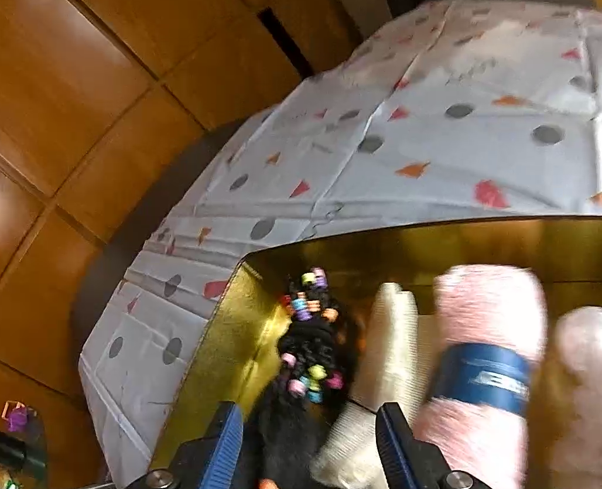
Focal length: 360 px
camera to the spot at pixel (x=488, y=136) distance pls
Looks like 27.5 cm.

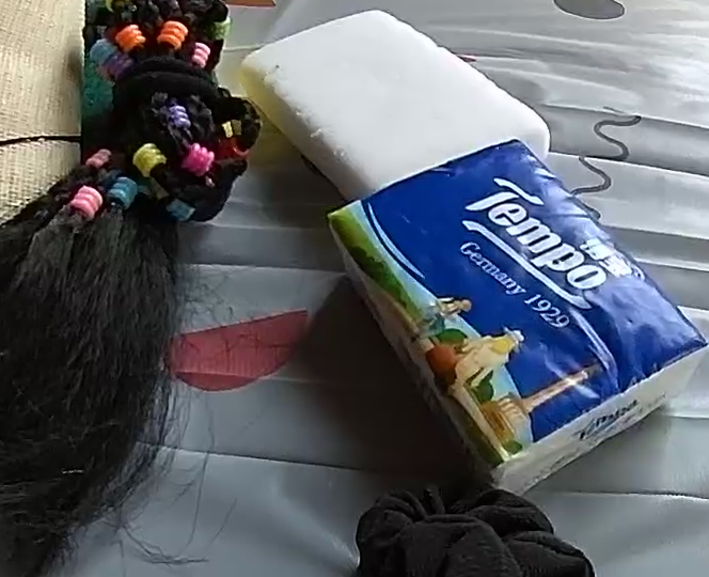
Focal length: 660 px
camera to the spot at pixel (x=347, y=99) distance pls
Looks like 19.1 cm.

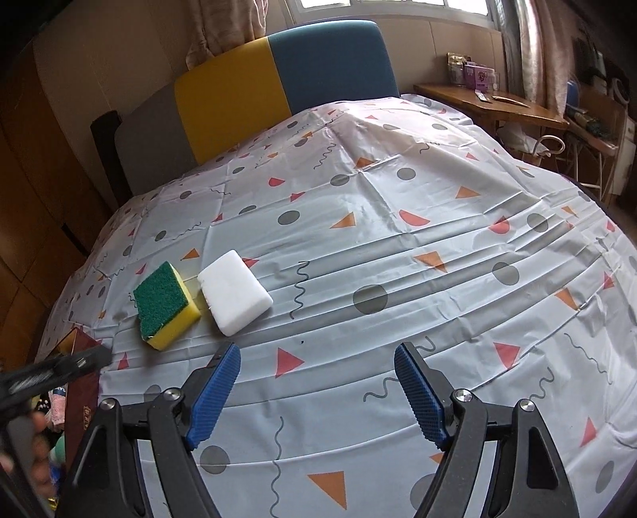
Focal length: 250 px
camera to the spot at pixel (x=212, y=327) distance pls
Looks like 23.3 cm.

